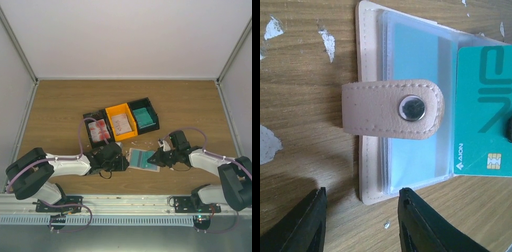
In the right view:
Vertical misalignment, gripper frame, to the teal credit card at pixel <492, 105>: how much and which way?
Up 1.2 inches.

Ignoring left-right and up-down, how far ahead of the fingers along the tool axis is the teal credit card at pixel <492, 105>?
2.0 inches.

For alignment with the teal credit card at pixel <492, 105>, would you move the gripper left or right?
Right.

